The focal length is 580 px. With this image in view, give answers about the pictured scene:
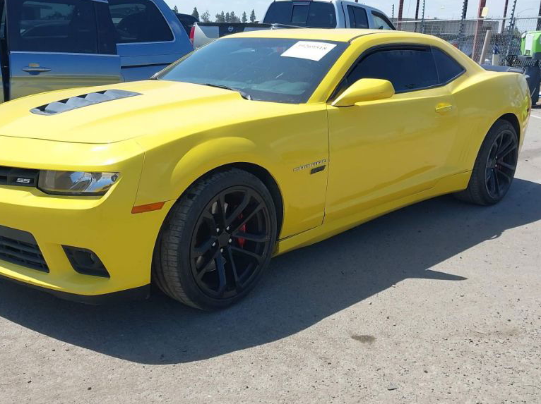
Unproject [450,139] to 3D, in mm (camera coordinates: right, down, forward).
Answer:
(1348, -475, 4445)

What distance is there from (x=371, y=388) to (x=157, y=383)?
0.90m

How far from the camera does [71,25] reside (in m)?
5.46

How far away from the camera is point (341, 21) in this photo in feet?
33.0

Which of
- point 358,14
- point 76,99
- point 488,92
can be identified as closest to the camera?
point 76,99

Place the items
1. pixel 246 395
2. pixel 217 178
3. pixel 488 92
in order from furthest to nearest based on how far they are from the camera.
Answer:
pixel 488 92
pixel 217 178
pixel 246 395

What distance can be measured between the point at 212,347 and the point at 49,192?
1049mm

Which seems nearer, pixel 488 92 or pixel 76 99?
pixel 76 99

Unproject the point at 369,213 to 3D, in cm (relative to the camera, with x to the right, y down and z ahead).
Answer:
(67, 8, 396)

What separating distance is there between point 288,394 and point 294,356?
0.97 feet

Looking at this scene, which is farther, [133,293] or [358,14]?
[358,14]

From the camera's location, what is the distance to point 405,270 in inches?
148

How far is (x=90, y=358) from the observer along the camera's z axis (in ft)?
8.55

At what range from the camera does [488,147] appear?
4901 millimetres

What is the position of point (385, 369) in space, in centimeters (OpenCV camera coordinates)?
(51, 75, 266)

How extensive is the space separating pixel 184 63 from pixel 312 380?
2688 mm

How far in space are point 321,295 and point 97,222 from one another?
1404 millimetres

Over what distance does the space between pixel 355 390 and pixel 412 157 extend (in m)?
2.05

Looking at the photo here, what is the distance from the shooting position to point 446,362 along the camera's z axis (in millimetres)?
2745

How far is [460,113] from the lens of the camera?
14.8ft

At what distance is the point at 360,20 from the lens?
10.7 m

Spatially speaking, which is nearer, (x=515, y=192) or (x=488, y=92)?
(x=488, y=92)

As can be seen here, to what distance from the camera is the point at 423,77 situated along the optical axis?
4.36 metres
